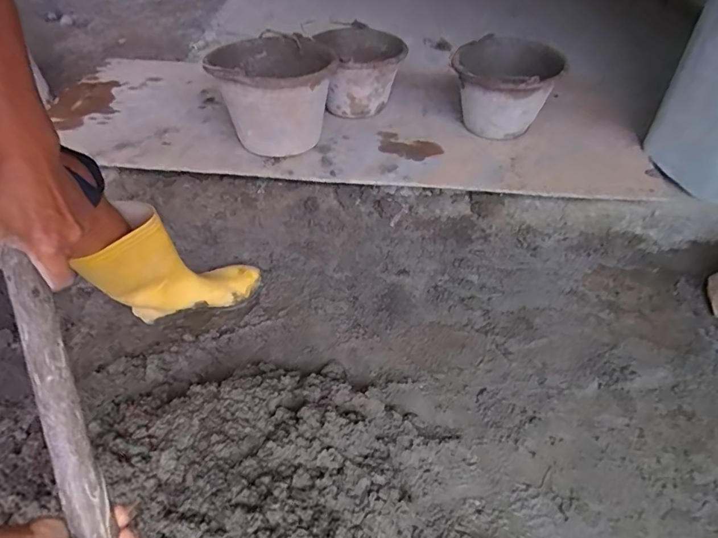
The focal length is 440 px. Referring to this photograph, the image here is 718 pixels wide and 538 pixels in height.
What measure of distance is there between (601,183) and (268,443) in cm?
91.0

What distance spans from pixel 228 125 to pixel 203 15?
0.723 m

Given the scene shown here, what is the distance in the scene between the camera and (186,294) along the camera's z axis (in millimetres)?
915

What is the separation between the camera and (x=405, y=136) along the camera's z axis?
1.047 metres

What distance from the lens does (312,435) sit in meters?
0.729

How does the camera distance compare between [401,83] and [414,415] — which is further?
[401,83]

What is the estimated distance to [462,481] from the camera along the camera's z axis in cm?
79.5

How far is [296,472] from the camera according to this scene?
0.684m

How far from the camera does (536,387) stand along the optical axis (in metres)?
0.896

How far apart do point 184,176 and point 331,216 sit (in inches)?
13.56

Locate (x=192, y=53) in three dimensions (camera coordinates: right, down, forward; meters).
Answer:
(-0.500, -0.645, 1.330)

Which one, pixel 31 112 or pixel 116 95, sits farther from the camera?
pixel 116 95

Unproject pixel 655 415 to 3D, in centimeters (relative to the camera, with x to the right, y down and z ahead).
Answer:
(57.3, 28.3, 85.9)

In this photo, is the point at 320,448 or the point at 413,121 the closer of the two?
the point at 320,448

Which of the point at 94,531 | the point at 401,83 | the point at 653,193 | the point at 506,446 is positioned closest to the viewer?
the point at 94,531

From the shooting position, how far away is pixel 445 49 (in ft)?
4.108

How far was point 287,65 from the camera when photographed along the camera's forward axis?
97.9cm

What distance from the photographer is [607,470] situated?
802mm

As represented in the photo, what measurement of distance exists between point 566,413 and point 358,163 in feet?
2.187

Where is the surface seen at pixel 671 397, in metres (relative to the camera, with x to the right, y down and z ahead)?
(0.618, 0.255, 0.878)

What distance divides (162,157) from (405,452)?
81.4 centimetres

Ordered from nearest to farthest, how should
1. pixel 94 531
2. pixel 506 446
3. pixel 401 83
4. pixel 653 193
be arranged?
pixel 94 531
pixel 506 446
pixel 653 193
pixel 401 83

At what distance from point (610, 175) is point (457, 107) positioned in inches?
15.52
